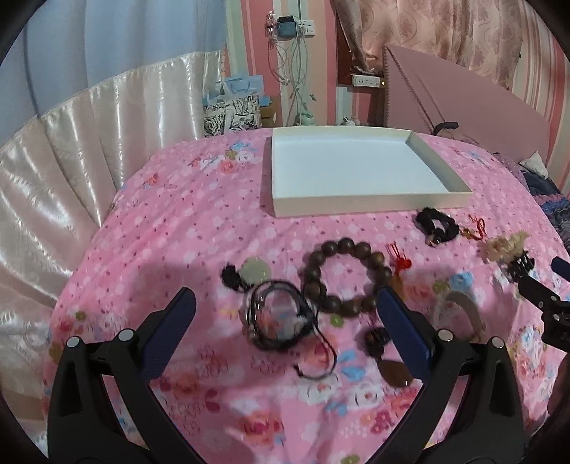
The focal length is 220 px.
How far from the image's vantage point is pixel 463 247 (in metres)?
0.231

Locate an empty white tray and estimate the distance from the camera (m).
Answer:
(370,205), 0.276 m

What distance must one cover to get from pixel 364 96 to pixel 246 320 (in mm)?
1196

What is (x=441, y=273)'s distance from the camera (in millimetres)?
209

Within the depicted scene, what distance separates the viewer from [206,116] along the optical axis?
0.649 m

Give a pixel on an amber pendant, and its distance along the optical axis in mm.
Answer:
[395, 371], 144 mm

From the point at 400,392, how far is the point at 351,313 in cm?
9.2

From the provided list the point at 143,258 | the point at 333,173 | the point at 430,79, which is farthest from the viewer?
the point at 430,79

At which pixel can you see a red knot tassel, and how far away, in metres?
(400, 262), 0.220 metres

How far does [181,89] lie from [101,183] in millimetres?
336

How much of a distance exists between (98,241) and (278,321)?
12.38 inches

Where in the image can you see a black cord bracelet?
[276, 315]

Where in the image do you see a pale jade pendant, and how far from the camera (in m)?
[255,271], 0.230 m

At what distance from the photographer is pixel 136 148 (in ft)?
1.373

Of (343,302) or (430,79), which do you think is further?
(430,79)

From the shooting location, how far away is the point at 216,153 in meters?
0.422

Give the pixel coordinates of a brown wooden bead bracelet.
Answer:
(343,275)

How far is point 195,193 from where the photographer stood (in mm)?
328

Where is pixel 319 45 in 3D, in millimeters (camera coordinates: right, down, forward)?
(168, -875, 781)

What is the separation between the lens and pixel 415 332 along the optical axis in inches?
2.59

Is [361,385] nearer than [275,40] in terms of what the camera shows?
Yes

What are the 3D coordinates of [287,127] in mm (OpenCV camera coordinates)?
(7, -207, 425)

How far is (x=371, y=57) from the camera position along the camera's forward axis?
834 millimetres
